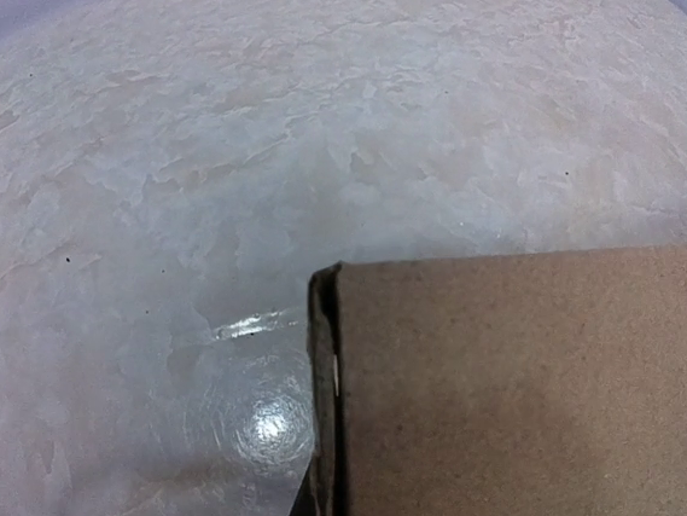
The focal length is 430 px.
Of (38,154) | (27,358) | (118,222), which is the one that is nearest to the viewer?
(27,358)

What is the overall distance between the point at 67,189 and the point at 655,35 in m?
0.53

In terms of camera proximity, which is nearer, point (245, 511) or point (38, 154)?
point (245, 511)

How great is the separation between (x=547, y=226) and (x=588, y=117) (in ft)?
0.35

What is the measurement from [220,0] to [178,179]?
8.29 inches

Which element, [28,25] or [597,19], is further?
[28,25]

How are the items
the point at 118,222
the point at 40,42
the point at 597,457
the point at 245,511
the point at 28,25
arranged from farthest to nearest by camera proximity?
1. the point at 28,25
2. the point at 40,42
3. the point at 118,222
4. the point at 245,511
5. the point at 597,457

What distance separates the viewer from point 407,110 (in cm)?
23.3

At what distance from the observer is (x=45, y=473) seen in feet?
0.43

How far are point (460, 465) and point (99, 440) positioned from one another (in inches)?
6.26

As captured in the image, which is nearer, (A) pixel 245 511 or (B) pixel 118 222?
(A) pixel 245 511

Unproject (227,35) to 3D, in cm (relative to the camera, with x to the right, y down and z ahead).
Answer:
(-8.6, -16.5, 28.0)

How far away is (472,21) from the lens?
29.3cm

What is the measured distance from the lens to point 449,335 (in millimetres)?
50

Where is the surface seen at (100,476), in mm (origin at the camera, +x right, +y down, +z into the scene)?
(-96, 87, 135)

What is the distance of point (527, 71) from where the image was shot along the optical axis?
0.26 metres

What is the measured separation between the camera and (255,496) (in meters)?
0.14

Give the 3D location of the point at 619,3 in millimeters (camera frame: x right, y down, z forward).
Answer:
(314, -288, 351)

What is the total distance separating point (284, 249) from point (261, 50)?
0.539ft

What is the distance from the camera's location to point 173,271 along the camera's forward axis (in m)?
0.18

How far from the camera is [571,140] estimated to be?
22.5cm

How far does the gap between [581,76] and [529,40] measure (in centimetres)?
5.2

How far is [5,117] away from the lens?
0.814 ft
